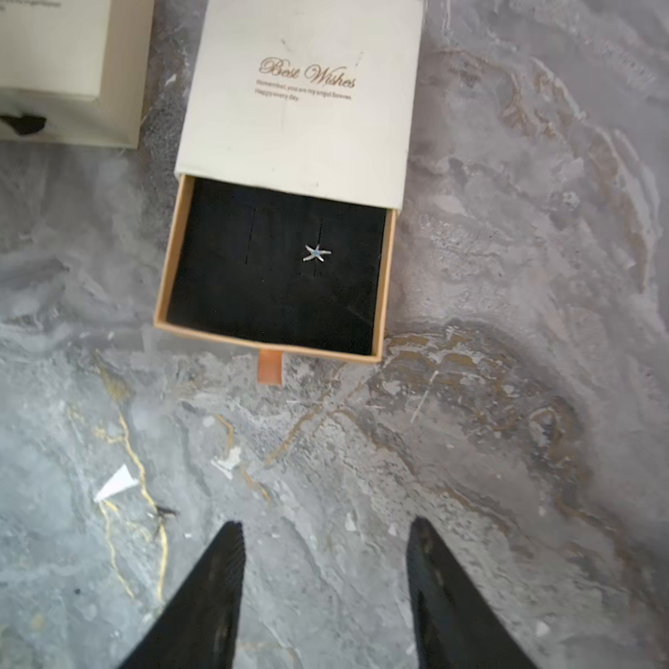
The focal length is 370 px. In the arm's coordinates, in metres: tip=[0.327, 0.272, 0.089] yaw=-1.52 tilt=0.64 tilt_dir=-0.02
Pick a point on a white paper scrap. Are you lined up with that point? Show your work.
White paper scrap: pixel (117, 484)
Spot straight below the gripper: (322, 481)
Offset right in the image ≈ -0.090 m
Offset up in the image ≈ -0.001 m
Image right, in the arm's axes = (cos(yaw), sin(yaw)) = (cos(-1.52), sin(-1.52)) = (0.051, -0.999)
Image up, in the arm's axes = (-sin(yaw), cos(yaw)) = (0.999, 0.051)
Move = offset right * image right + offset up * image up = -0.090 * (0.051, -0.999) + (-0.001) * (0.999, 0.051) = (-0.006, 0.090) m
New position = tip + move = (0.327, 0.272) + (-0.006, 0.090) = (0.321, 0.362) m
Length of the move = sqrt((-0.006)^2 + 0.090^2) = 0.090 m
Lined up (within 0.02 m)? 0.090 >= 0.02, so no
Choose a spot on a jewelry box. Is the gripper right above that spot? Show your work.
Jewelry box: pixel (302, 98)
Spot straight below the gripper: (322, 481)
Offset right in the image ≈ -0.011 m
Offset up in the image ≈ 0.149 m
Image right, in the arm's axes = (cos(yaw), sin(yaw)) = (cos(-1.52), sin(-1.52)) = (0.051, -0.999)
Image up, in the arm's axes = (-sin(yaw), cos(yaw)) = (0.999, 0.051)
Move = offset right * image right + offset up * image up = -0.011 * (0.051, -0.999) + 0.149 * (0.999, 0.051) = (0.148, 0.019) m
New position = tip + move = (0.327, 0.272) + (0.148, 0.019) = (0.475, 0.291) m
Length of the move = sqrt(0.148^2 + 0.019^2) = 0.149 m
Lined up (within 0.02 m)? 0.149 >= 0.02, so no
